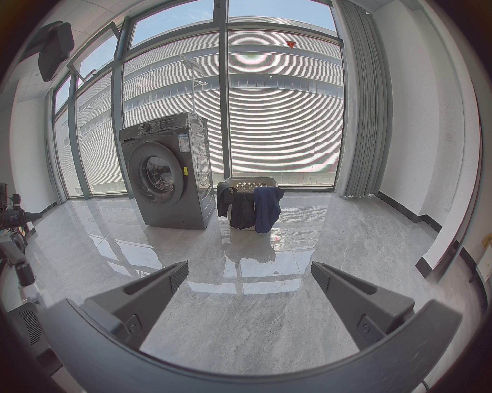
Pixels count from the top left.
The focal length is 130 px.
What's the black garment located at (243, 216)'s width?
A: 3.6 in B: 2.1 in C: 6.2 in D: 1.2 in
C
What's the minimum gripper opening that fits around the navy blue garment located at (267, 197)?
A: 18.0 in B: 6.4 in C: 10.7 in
B
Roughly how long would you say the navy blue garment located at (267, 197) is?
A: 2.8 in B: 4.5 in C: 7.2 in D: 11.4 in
D
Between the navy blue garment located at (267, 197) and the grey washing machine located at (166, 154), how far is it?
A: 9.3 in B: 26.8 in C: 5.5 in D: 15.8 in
B
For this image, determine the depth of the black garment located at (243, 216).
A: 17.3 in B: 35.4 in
B
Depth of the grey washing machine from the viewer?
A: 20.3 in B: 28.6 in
B
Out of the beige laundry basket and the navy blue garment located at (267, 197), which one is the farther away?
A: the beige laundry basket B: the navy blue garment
A
